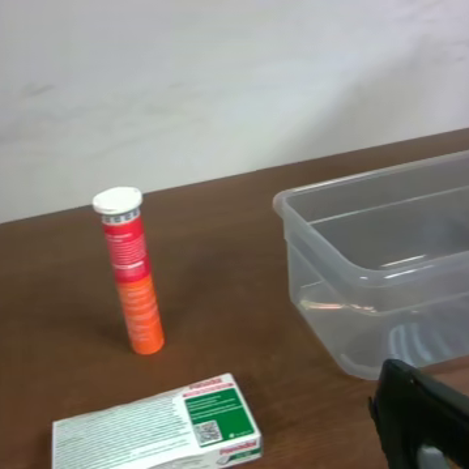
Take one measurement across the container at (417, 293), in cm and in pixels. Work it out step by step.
Actual size ≈ 16.1 cm
Opposite edges: (418, 162), (460, 355)
Size in pixels = √((460 − 418)² + (355 − 162)²) = 198 px
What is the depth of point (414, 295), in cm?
25.3
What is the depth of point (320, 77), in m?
0.610
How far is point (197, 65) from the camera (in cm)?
57.2
